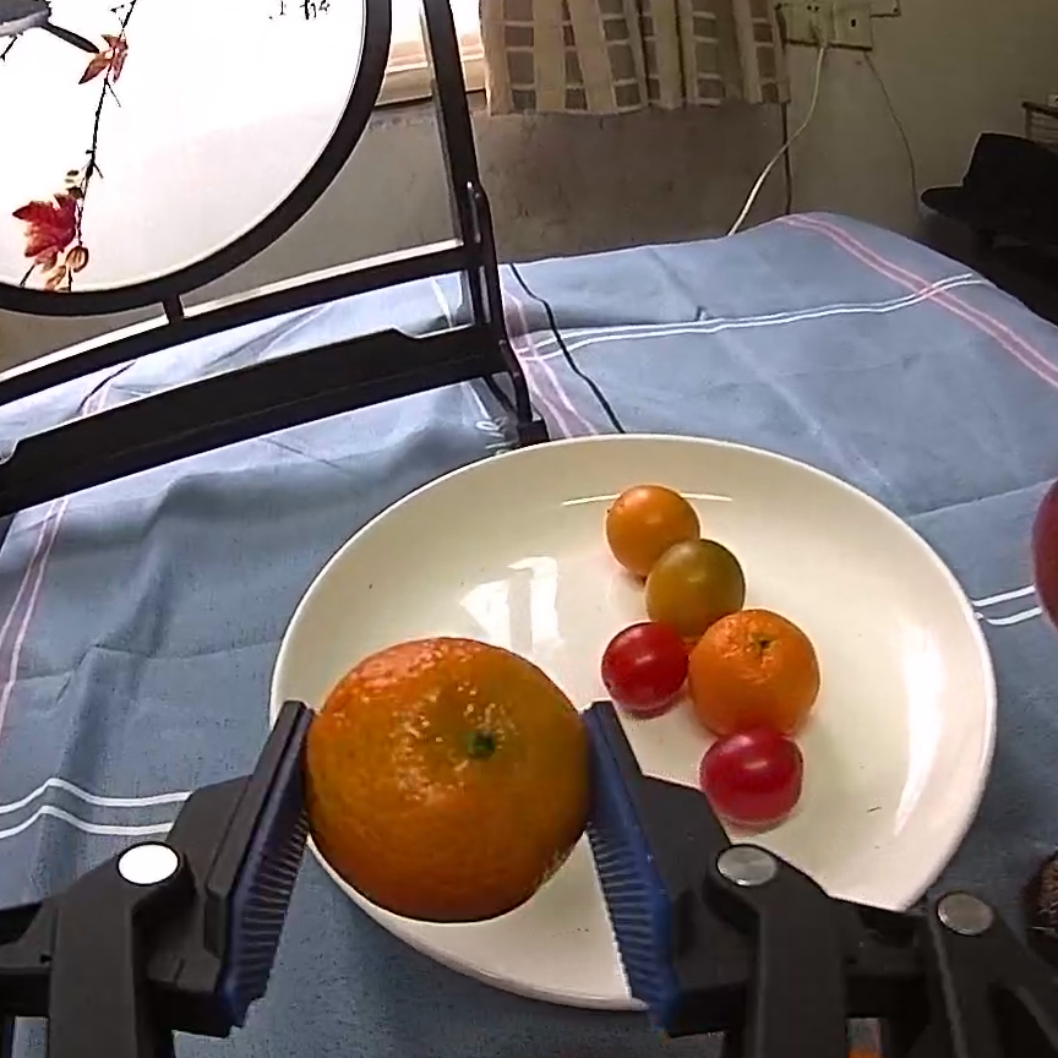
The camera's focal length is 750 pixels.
Which one's nearer, the wide white ceramic plate or the small red tomato at pixel (642, 669)?
Answer:
The small red tomato
What's the grasp width for the smooth orange fruit at pixel (445, 751)? Give it in inches.
Answer:
1.5 inches
Depth reading at the smooth orange fruit at pixel (445, 751)? Give it in inches.
Answer:
3.7 inches
How far apart are the small red tomato at pixel (642, 669) and the wide white ceramic plate at pixel (492, 552) in real space, point to point? Give it in inches.
Answer:
4.1 inches
